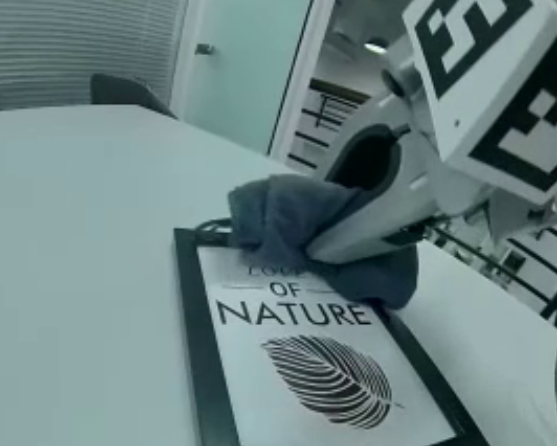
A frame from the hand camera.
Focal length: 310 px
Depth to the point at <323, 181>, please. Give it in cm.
21.8

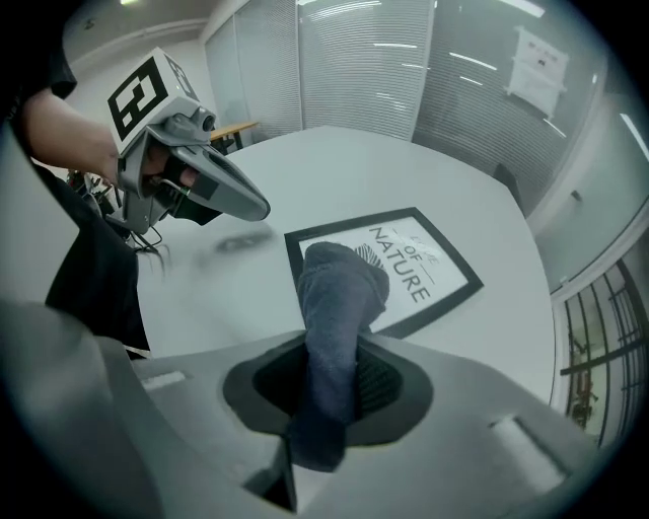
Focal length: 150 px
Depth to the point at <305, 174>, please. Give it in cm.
31.3

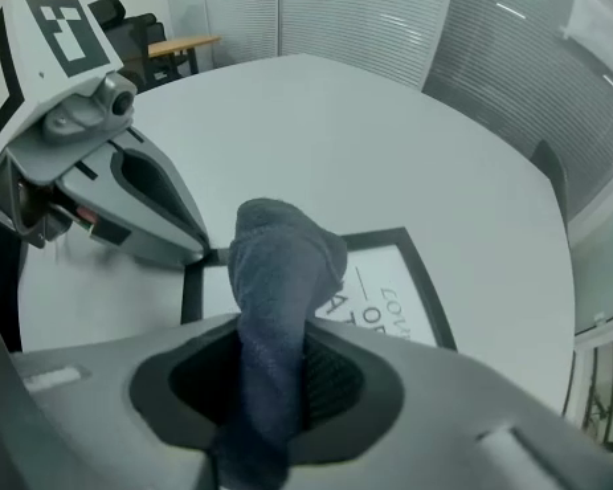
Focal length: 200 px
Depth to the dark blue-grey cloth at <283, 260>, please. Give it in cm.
10.0

